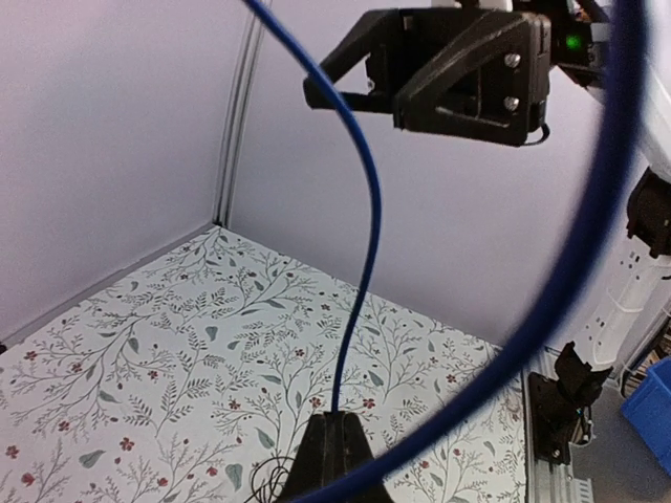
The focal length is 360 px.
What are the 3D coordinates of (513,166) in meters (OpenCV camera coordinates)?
(0.324, -0.144, 0.574)

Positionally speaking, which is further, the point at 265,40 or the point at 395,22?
the point at 265,40

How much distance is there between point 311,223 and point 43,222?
20.42 inches

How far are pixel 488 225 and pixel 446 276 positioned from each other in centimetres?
13.4

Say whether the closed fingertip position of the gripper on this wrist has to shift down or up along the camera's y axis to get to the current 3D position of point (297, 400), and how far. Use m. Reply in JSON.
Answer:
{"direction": "down", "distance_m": 0.149}

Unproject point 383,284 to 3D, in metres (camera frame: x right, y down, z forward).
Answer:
(0.108, 0.080, 0.751)

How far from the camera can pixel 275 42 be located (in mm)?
642

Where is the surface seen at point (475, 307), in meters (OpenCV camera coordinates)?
(0.298, 0.126, 0.695)

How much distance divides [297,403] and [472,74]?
418 millimetres

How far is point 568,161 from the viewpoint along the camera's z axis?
1.747ft

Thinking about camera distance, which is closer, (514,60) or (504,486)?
(514,60)

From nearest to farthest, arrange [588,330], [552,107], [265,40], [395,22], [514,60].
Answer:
[514,60] → [395,22] → [588,330] → [552,107] → [265,40]

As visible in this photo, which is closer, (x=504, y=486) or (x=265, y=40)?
(x=504, y=486)

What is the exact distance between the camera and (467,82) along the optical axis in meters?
0.155

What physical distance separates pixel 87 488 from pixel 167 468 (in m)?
0.093

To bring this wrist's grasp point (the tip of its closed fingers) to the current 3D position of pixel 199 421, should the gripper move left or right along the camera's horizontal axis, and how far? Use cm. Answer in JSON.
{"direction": "left", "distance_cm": 15.6}

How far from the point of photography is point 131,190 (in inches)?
21.14

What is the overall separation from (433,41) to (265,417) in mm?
420

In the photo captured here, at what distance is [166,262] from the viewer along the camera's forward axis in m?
0.611

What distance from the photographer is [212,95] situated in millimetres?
632

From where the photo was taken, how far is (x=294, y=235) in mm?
786

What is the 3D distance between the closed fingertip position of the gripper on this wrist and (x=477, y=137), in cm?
13.2

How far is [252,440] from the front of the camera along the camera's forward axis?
1.201 feet

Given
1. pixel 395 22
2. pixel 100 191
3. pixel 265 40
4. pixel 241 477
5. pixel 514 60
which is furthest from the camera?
pixel 265 40

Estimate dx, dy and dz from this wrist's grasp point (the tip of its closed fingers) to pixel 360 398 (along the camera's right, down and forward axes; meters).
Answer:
(0.038, 0.159, 0.371)

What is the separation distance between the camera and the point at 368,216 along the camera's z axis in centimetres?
71.0

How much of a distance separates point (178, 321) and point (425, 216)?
1.557 ft
